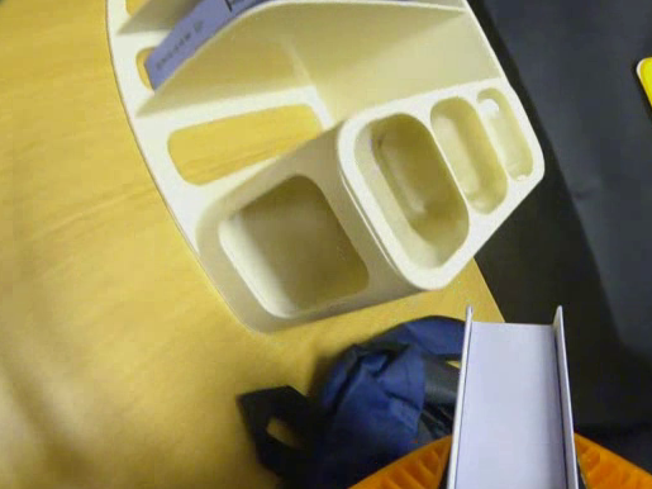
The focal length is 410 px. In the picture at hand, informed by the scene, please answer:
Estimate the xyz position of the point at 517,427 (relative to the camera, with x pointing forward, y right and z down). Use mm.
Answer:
(105, 56, 67)

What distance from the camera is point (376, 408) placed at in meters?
0.273

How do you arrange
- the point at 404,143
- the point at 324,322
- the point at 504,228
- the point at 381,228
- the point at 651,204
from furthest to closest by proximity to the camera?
1. the point at 504,228
2. the point at 651,204
3. the point at 324,322
4. the point at 404,143
5. the point at 381,228

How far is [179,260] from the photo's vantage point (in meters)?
0.253

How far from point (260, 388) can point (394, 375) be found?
0.347 feet

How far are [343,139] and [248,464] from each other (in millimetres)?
222

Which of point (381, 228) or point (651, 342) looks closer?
point (381, 228)

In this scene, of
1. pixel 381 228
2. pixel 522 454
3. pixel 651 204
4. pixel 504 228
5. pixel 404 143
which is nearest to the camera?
pixel 522 454

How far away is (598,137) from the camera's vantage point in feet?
1.387

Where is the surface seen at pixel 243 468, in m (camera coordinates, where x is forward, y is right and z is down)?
(0.223, -0.071, 0.152)

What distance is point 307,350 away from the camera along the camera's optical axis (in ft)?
0.997

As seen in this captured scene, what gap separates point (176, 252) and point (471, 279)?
1.444 ft

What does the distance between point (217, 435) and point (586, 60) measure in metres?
0.598

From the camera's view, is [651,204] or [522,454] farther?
[651,204]

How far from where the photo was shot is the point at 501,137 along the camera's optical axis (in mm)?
297

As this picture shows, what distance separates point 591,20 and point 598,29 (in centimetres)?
1.8

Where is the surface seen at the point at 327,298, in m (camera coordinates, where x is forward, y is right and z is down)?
(0.240, 0.000, 0.035)

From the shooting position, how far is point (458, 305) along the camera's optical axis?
0.498 metres

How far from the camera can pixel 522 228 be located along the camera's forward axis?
1.706 feet

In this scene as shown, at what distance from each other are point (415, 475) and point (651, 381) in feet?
2.050

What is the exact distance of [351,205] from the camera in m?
0.180

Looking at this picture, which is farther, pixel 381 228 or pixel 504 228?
pixel 504 228

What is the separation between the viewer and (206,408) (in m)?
0.229
